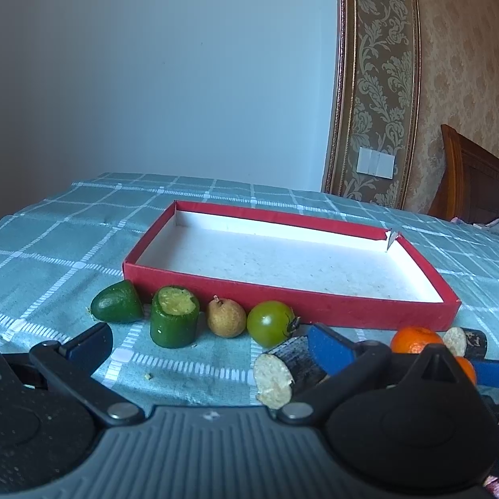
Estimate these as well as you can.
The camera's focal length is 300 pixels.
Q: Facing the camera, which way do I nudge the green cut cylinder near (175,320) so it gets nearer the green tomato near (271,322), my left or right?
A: Left.
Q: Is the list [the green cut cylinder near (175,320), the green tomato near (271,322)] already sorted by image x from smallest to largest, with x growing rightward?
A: Yes.
